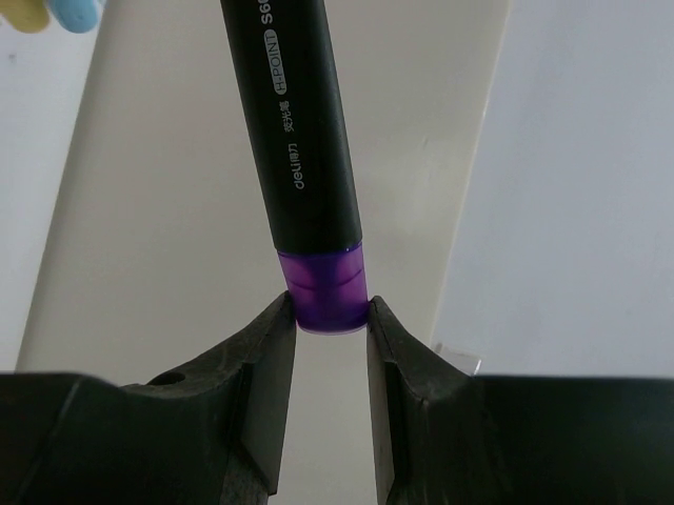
Q: Depth check: is pixel (17, 153) in front of pixel (437, 198) from the camera's point of view? Reply YES or NO.
A: YES
Q: Along the viewing direction, how far away is pixel (583, 274) (centimeters)? Reply in plain English.
A: Looks like 65.5 cm.
Q: Tell me the distance between the camera and pixel (657, 305). Use centimeters. Reply in plain English.
A: Around 68.7 cm.
Q: Which of pixel (61, 80) and pixel (438, 169) is at the front, depth-wise? Reply in plain English.
A: Pixel (61, 80) is in front.
Q: From the camera, how far is pixel (354, 137) (centimeters)? Reply in plain English.
A: 55.3 cm from the camera.
Q: what's the real distance pixel (583, 274) to pixel (437, 198)
Use centimeters. Reply in plain English.
A: Just about 28.3 cm.
